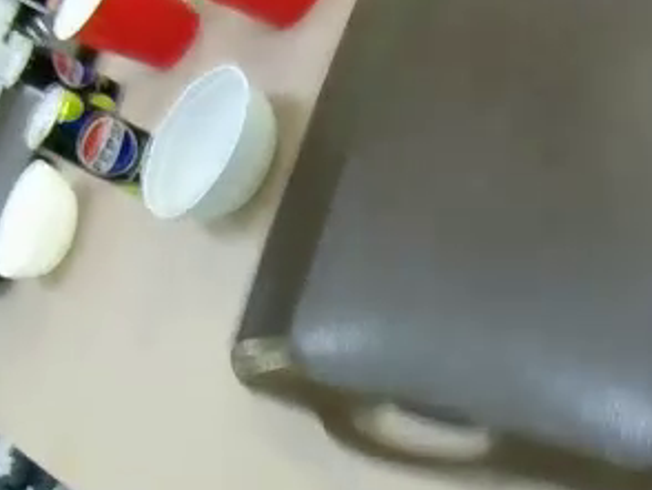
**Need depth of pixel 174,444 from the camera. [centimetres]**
Looks like 52.2 cm.

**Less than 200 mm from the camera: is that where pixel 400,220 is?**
no

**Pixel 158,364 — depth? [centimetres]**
I'd estimate 56.9 cm.

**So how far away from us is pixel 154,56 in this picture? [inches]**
Estimated at 28.2 in.

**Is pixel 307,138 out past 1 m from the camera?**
no

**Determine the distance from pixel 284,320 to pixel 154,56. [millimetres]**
I'd say 354 mm.

